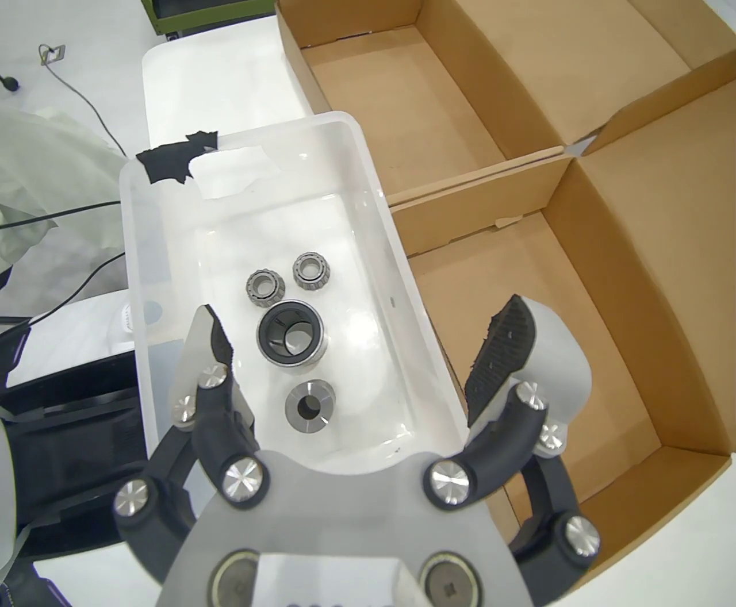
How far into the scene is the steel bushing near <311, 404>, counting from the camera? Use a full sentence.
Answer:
The distance from the camera to the steel bushing near <311, 404> comes out to 0.215 meters.
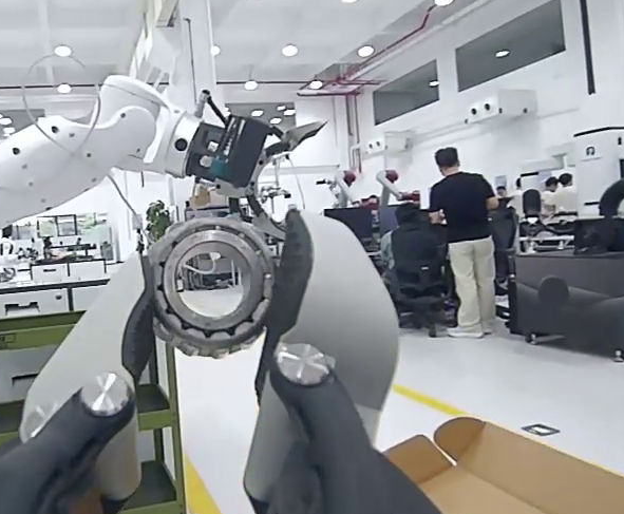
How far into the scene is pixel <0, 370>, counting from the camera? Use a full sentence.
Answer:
The distance from the camera to pixel <0, 370> comes out to 1.570 meters.
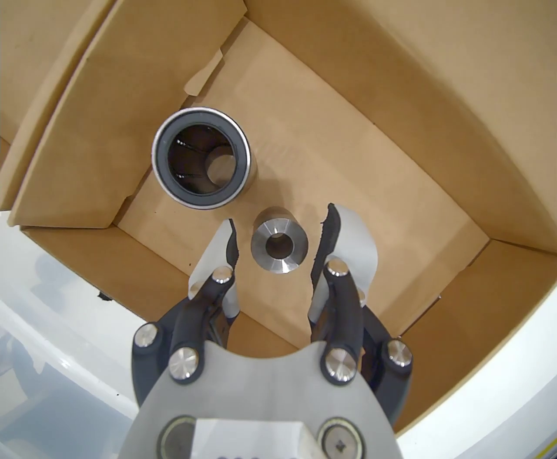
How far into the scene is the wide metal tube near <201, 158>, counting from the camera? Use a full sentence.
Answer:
The distance from the camera to the wide metal tube near <201, 158> comes out to 0.156 meters.
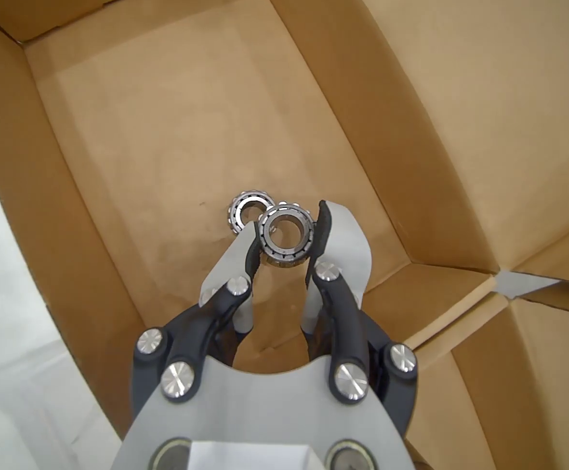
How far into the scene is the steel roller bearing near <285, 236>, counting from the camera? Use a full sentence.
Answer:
The distance from the camera to the steel roller bearing near <285, 236> comes out to 0.171 meters.
